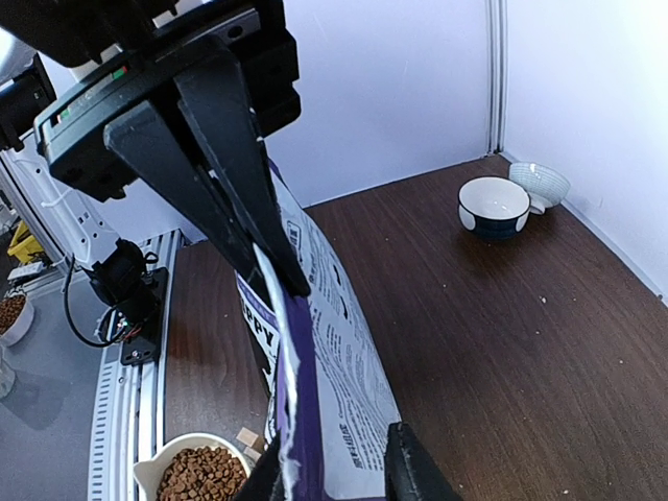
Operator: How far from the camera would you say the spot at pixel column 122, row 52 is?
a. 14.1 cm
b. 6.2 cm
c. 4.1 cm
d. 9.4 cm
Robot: d
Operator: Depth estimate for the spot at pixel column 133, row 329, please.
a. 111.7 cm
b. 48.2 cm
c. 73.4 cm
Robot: b
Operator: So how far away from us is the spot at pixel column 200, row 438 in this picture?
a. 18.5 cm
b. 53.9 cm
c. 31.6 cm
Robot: c
